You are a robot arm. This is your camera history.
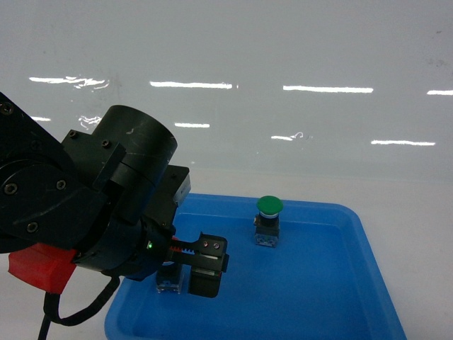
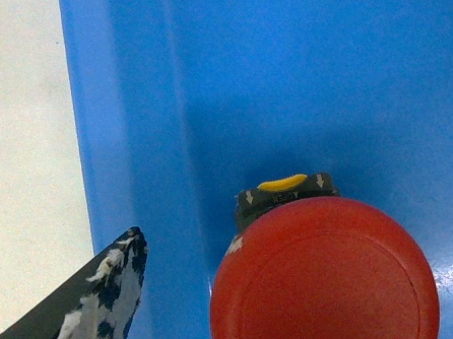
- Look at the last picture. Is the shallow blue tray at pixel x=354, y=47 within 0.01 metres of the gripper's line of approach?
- No.
